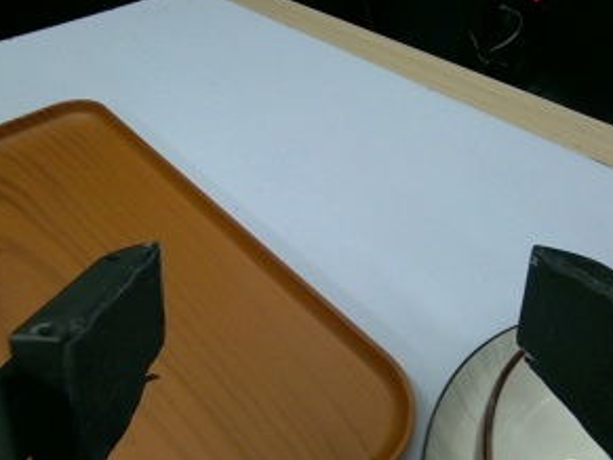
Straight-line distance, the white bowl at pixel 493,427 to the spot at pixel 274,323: 13 cm.
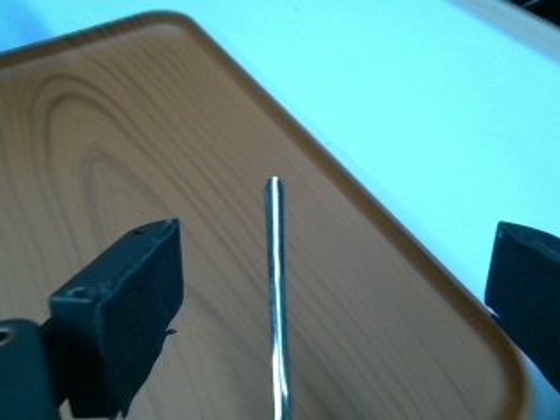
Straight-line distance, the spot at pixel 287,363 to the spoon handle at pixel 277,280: 4 cm.
